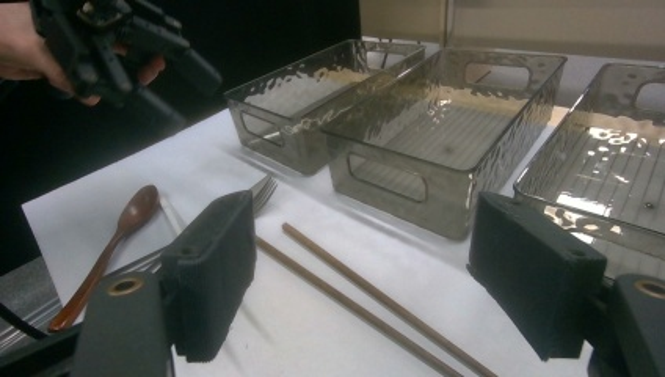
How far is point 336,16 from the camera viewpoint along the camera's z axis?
36.33 inches

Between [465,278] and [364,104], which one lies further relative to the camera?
[364,104]

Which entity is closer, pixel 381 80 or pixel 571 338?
pixel 571 338

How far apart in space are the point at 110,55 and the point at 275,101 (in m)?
0.273

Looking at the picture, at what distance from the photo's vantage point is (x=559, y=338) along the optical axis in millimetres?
72

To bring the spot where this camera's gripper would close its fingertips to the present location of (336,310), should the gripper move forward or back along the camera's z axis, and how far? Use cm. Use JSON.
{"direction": "forward", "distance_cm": 15.0}

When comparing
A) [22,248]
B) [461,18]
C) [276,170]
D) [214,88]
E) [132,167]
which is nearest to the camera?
[214,88]

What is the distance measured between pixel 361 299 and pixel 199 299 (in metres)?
0.215

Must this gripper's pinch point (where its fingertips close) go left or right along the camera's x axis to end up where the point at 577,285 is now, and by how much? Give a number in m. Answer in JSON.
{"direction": "right", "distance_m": 0.040}

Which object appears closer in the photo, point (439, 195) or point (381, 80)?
point (439, 195)

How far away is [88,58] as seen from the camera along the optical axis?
0.245 m

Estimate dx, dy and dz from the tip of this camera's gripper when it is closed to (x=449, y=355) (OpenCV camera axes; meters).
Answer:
(0.068, 0.103, 0.110)

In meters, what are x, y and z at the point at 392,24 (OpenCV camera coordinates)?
(0.154, -0.415, 0.858)

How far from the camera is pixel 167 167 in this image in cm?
47.6

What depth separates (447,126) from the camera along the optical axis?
446mm

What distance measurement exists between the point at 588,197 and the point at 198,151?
0.477 m

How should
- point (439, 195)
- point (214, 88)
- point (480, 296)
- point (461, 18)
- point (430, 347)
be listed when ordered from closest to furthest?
point (430, 347) → point (480, 296) → point (439, 195) → point (214, 88) → point (461, 18)

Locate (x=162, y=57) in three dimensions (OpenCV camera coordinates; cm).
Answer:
(-16.0, -12.4, 32.0)

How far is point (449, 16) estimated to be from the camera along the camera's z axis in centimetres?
74.9

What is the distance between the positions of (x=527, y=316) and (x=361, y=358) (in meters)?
0.175

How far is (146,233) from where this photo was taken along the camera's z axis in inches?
14.62

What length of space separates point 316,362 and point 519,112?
267mm

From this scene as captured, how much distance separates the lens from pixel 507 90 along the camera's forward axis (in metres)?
0.440

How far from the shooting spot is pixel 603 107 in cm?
37.6

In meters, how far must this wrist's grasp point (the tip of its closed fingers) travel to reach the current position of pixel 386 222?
0.220

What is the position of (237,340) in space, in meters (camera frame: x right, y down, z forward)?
(-0.071, 0.113, 0.254)

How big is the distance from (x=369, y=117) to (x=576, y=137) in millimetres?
216
